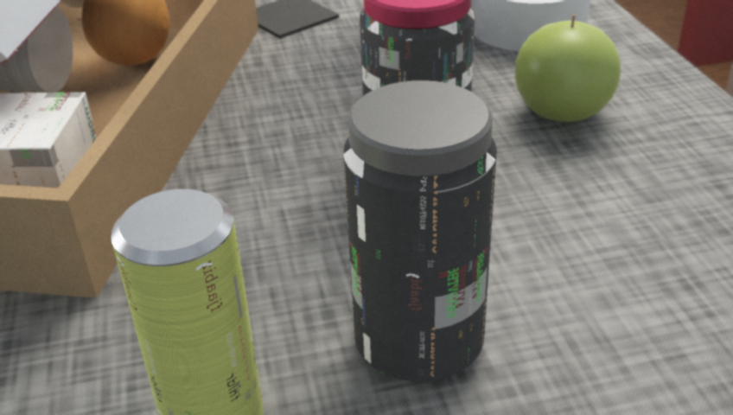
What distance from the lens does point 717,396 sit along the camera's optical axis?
0.45m

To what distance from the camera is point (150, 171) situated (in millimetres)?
604

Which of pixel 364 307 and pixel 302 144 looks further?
pixel 302 144

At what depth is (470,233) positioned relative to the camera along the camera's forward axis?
409 millimetres

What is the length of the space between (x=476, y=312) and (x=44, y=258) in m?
0.27

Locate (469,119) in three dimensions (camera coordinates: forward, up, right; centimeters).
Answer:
(39.6, 4.1, 4.8)

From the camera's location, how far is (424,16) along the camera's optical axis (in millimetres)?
545

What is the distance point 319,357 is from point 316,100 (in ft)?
0.99

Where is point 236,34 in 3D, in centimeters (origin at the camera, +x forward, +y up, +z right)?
(77.9, 15.9, -12.0)

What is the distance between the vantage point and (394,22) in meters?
0.55

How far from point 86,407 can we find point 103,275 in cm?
10.4

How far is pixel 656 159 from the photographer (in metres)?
0.64

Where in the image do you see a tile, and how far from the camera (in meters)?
(292, 16), 0.863 meters

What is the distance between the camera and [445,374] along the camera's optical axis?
459 millimetres

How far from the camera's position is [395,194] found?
0.39 meters

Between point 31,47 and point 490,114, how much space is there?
0.41 meters

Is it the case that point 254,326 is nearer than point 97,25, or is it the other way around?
point 254,326

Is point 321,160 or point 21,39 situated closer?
point 21,39

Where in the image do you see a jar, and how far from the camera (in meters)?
(419, 226), 0.397 meters
